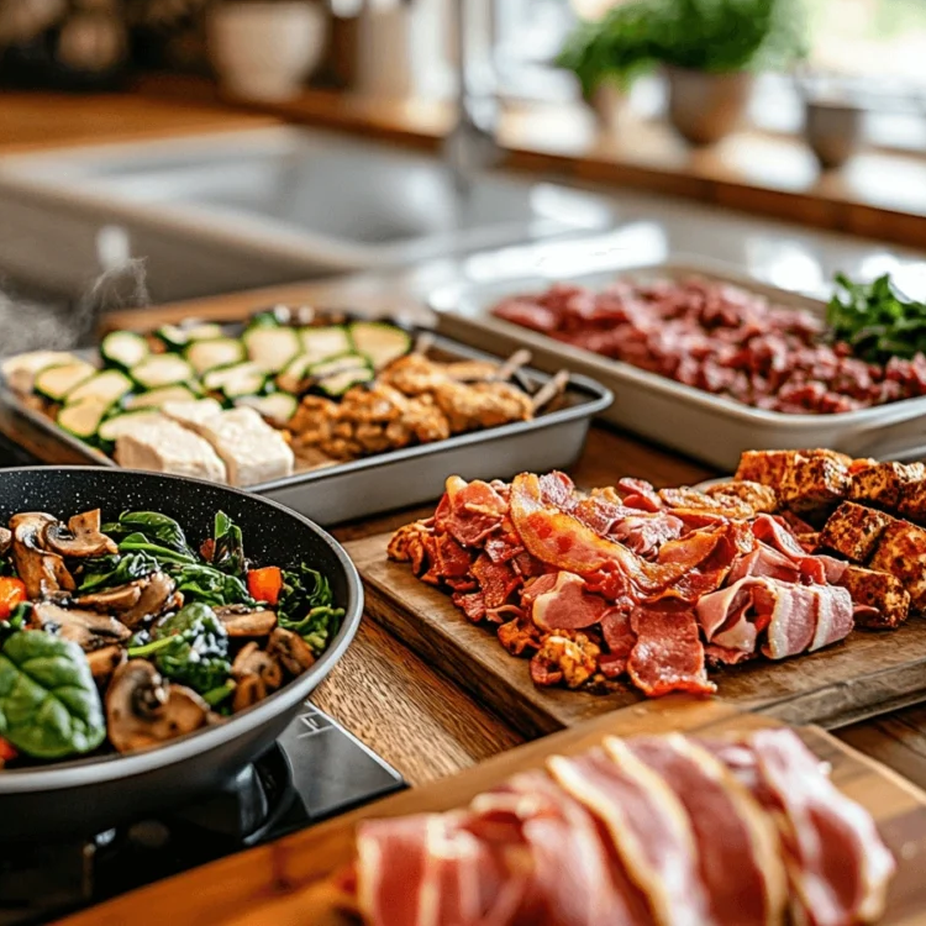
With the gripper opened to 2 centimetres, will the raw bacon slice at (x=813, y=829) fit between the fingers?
Nope.
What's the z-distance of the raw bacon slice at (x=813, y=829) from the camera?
77.3 centimetres.
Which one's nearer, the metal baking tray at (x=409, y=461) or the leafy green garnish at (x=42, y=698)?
The leafy green garnish.
